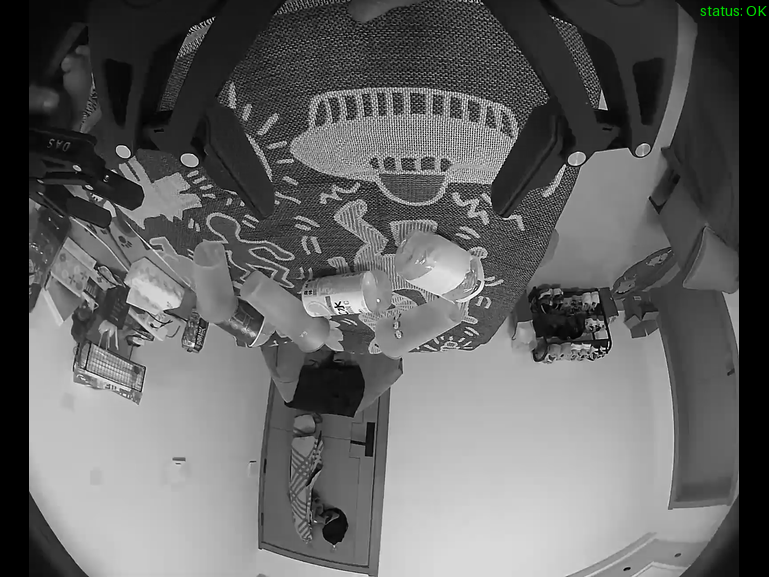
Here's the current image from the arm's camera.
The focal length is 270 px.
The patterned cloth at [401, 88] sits 180 millimeters from the camera.
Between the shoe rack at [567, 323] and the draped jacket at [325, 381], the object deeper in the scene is the shoe rack.
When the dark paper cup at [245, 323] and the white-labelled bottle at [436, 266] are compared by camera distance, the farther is the dark paper cup.
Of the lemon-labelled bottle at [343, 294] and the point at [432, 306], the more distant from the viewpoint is the point at [432, 306].
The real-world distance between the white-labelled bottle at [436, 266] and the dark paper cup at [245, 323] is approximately 417 millimeters.
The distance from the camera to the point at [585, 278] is 1642 millimeters.
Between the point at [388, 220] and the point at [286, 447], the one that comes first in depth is the point at [388, 220].
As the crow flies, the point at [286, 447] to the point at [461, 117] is 2030 millimeters.
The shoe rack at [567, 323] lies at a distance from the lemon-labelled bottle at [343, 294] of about 1837 millimeters.
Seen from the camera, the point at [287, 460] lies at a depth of 1560 millimeters.
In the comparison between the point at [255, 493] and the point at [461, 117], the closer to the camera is the point at [461, 117].
